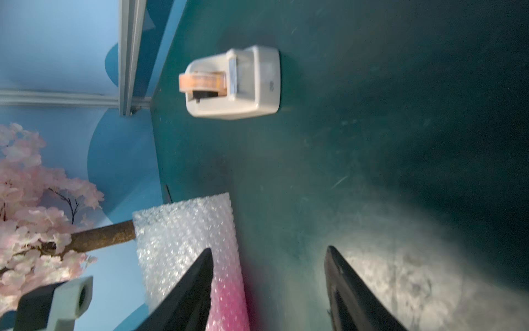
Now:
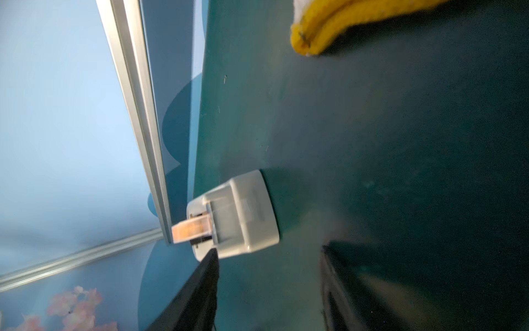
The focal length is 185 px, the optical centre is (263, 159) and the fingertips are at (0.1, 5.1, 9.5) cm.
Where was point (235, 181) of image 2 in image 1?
[258, 49]
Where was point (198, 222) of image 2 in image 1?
[205, 78]
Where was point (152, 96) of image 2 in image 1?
out of view
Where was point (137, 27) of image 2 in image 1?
out of view
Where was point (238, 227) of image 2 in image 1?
[252, 86]
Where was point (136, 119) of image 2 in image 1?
out of view
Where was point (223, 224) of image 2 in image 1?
[243, 79]
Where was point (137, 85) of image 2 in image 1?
out of view
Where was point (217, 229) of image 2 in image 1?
[238, 81]
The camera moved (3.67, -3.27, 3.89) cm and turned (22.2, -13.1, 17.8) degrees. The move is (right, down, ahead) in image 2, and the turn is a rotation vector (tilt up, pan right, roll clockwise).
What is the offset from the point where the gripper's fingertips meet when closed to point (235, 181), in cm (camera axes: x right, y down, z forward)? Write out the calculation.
Match in image 1: (258, 49)
Lens distortion: small, but non-square pixels can throw off triangulation
Depth by eye ~ 13.1 cm
Right of the camera ~ -2.0 cm
Down from the camera ~ 1.4 cm
Offset = (right, down, depth) - fingertips = (-2.0, 1.4, 13.1) - (0.1, 5.1, 9.5) = (-2.1, -3.7, 3.6) cm
Is that point where the fingertips would close? no
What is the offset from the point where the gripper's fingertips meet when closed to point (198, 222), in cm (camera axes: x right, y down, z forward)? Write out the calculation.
Match in image 1: (205, 78)
Lens distortion: small, but non-square pixels can throw off triangulation
Depth by eye ~ 14.0 cm
Right of the camera ~ -4.9 cm
Down from the camera ~ 4.4 cm
Offset = (right, down, depth) - fingertips = (-4.9, 4.4, 14.0) - (0.1, 5.1, 9.5) = (-5.0, -0.7, 4.5) cm
Is that point where the fingertips would close? no
